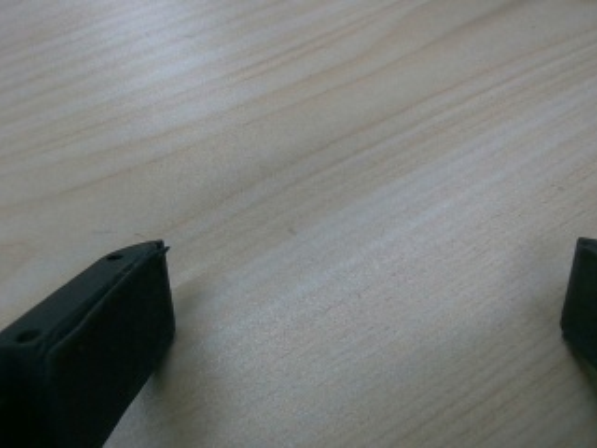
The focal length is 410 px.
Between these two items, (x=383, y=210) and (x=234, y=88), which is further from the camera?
(x=234, y=88)

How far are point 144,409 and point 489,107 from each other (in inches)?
5.06

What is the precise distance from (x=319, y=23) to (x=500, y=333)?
0.12 metres

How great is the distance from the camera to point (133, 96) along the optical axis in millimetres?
138

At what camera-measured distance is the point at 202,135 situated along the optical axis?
128 mm

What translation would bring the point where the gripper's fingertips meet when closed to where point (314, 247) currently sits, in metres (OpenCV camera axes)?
(-0.015, -0.001, -0.004)

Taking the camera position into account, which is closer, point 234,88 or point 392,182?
point 392,182

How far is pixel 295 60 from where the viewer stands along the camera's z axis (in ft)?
0.46

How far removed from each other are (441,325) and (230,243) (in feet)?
0.19

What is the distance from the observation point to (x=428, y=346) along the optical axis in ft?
0.31

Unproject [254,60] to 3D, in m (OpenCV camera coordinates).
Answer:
(-0.015, -0.057, 0.142)

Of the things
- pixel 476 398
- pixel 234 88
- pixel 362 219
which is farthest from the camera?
pixel 234 88

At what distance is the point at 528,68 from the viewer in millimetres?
132

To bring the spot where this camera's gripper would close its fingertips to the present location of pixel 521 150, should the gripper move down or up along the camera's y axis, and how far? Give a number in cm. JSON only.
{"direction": "up", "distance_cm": 3.0}

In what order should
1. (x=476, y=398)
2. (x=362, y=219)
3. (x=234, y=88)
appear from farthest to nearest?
(x=234, y=88)
(x=362, y=219)
(x=476, y=398)

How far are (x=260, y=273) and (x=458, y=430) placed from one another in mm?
59

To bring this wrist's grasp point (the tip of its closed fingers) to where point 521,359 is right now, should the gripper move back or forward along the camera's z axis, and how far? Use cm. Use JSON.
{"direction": "back", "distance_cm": 2.1}

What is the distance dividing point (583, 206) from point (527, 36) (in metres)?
0.07

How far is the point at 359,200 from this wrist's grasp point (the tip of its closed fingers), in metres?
0.01

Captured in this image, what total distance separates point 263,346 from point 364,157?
0.06 m

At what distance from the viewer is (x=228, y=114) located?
0.431ft

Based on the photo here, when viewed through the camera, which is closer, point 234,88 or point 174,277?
point 174,277

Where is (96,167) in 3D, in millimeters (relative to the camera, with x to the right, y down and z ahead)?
(-60, -17, 126)

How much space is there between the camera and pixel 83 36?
15.3 cm

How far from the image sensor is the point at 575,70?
0.13 m

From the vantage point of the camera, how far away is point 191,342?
0.10m

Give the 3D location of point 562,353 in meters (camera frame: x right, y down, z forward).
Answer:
(0.063, 0.031, 0.091)
